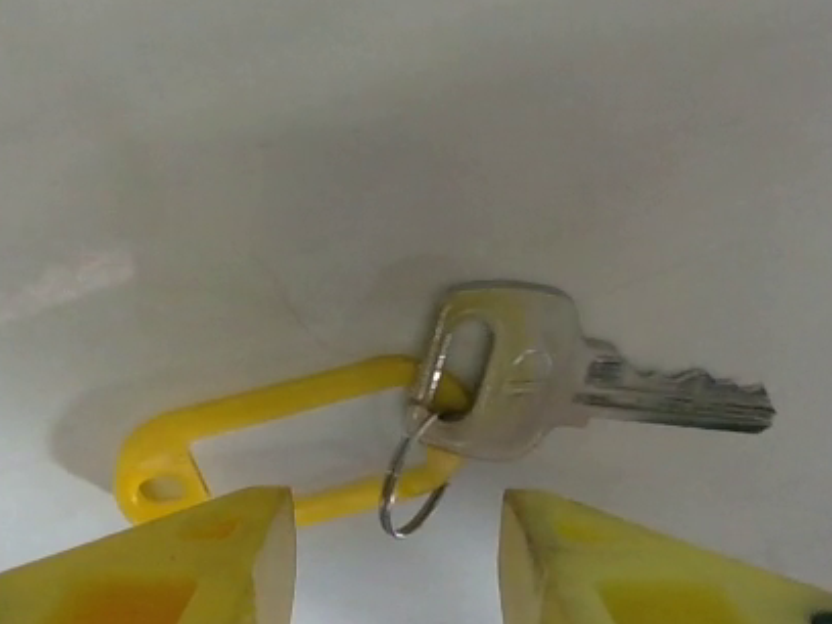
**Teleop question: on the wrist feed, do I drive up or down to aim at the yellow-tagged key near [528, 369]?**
Up, toward the yellow-tagged key near [528, 369].

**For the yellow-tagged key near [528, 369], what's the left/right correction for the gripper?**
Best guess: 0.6 inches right.

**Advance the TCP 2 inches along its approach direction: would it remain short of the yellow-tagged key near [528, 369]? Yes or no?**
No

